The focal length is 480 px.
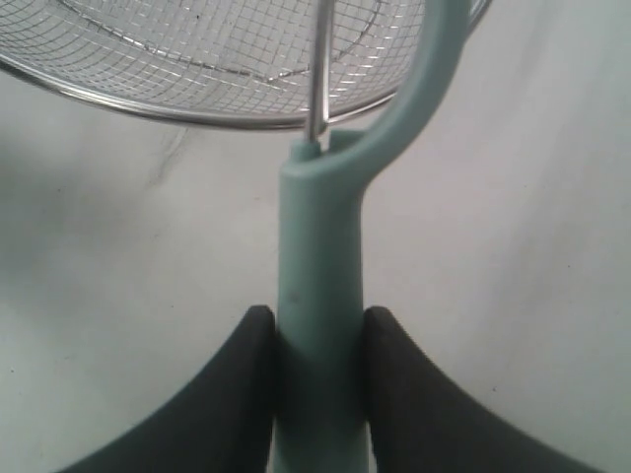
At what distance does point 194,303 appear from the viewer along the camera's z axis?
0.251m

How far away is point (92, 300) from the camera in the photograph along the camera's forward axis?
25.2cm

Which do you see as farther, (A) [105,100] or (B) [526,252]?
(B) [526,252]

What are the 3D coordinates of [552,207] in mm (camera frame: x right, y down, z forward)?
(122, -4, 251)

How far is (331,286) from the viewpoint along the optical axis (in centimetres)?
10.8

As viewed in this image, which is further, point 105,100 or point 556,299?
point 556,299

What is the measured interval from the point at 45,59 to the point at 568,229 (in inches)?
11.20

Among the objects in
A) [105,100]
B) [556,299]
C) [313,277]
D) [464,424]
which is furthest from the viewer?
[556,299]

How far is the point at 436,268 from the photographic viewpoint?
0.250 m

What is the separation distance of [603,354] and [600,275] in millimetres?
39

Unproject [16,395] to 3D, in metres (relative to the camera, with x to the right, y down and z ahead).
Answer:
(-0.152, 0.092, 0.250)

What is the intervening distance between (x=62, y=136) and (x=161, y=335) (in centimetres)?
11.7

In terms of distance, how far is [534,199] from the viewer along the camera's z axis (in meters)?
0.252

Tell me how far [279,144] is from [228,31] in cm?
6.7

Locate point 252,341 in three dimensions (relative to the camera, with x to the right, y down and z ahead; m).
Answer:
(-0.013, 0.025, 0.099)

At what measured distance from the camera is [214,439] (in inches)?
2.64

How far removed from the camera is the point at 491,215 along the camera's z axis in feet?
0.826

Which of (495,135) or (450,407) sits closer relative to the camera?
(450,407)

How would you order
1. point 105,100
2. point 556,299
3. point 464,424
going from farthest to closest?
point 556,299, point 105,100, point 464,424

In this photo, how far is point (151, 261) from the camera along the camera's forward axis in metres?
0.253

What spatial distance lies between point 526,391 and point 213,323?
16.0 cm

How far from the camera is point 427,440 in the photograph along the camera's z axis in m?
0.065
